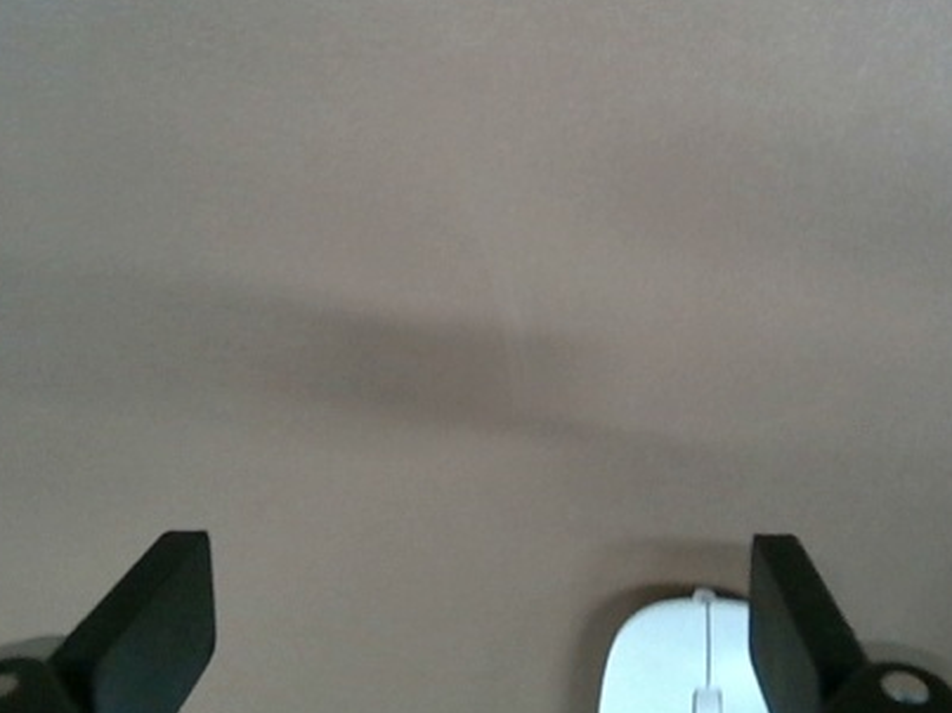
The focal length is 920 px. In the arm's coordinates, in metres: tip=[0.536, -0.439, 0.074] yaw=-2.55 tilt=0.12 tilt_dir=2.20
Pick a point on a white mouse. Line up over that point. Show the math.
White mouse: pixel (681, 702)
Where the gripper would land: (498, 420)
Gap right in the picture ≈ 0.047 m
Gap up in the picture ≈ -0.071 m
Picture right, in the arm's axes = (cos(yaw), sin(yaw)) = (cos(-2.55), sin(-2.55)) = (-0.830, -0.558)
Picture up, in the arm's axes = (-sin(yaw), cos(yaw)) = (0.558, -0.830)
Move = gap right * picture right + gap up * picture up = 0.047 * (-0.830, -0.558) + (-0.071) * (0.558, -0.830) = (-0.079, 0.033) m
New position = tip + move = (0.536, -0.439) + (-0.079, 0.033) = (0.457, -0.406) m
Length of the move = sqrt((-0.079)^2 + 0.033^2) = 0.086 m
Lined up before moving (within 0.02 m)? 0.086 >= 0.02, so no
